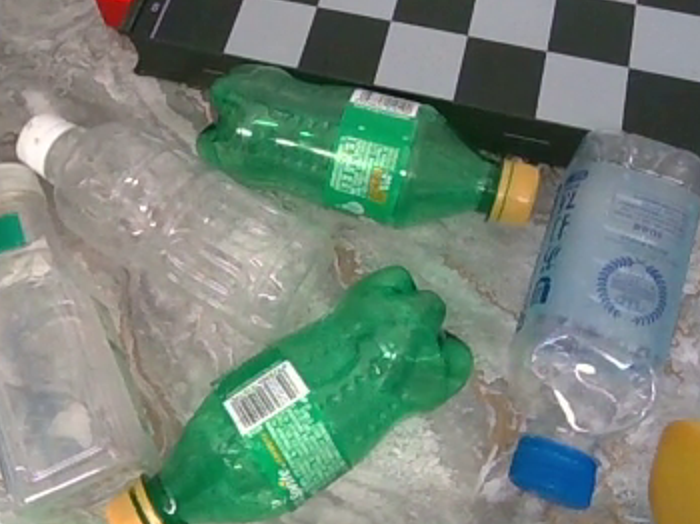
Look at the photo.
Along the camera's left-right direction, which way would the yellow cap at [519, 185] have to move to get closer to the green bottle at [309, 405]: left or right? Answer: Left
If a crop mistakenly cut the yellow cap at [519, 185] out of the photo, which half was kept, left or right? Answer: Left
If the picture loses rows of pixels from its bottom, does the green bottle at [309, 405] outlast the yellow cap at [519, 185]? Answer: No
